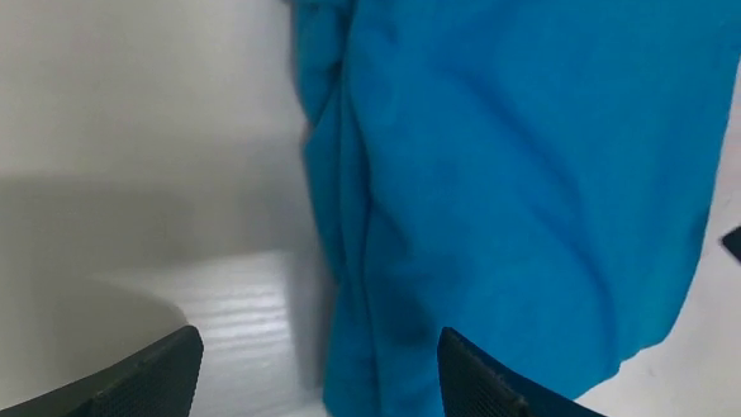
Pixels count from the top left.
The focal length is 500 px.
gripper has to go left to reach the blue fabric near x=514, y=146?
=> No.
